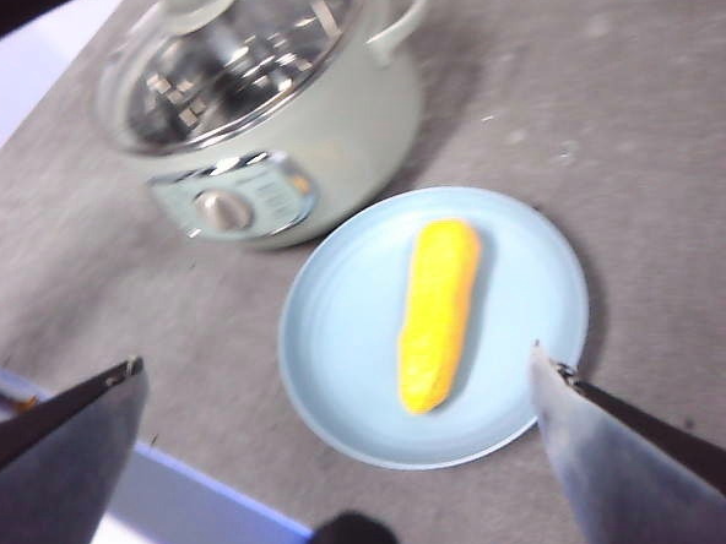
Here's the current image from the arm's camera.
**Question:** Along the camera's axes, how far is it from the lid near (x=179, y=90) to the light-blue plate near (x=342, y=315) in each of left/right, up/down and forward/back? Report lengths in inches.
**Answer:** 5.8 to the right, then 7.7 down, then 3.9 back

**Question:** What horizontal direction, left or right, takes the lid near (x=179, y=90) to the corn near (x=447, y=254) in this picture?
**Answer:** right

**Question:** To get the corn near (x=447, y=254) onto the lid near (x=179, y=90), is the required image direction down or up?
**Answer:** up

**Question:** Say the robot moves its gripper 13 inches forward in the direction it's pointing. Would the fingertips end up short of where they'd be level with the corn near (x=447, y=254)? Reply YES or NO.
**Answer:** NO

